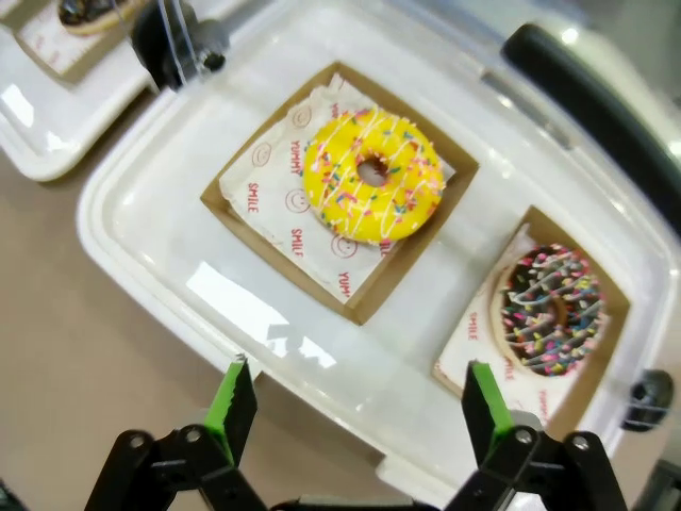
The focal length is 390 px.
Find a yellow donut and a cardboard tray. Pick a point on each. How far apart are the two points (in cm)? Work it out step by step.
Yellow donut: at (363, 212), depth ≈ 23.7 cm
Cardboard tray: at (377, 287), depth ≈ 25.3 cm
Difference in the image plane ≈ 4.9 cm
Depth difference = 25.3 - 23.7 = 1.6 cm
Distance = sqrt(difference in the image plane^2 + depth difference^2) = sqrt(4.9^2 + 1.6^2) = 5.2 cm
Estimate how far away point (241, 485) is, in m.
0.07
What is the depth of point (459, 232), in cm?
27.9
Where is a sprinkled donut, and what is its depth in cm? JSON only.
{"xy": [547, 311], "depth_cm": 23.5}
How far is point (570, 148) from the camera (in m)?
0.29
